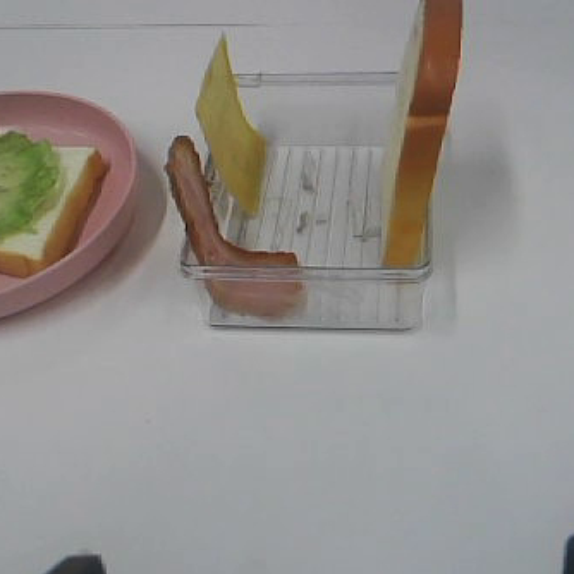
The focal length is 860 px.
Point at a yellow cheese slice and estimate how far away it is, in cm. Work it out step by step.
Position in the image: (239, 150)
Edge pixels: (207, 70), (260, 204)
Span in the image = √((260 - 207)² + (204 - 70)²) = 144 px
Real span ≈ 8.9 cm
Distance = focal length × real span / span in the image = 860 × 8.9 / 144 = 53.2 cm
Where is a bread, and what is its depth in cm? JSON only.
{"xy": [21, 253], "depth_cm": 49.5}
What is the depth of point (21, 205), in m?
0.516
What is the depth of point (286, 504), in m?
0.405
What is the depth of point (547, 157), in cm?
56.5
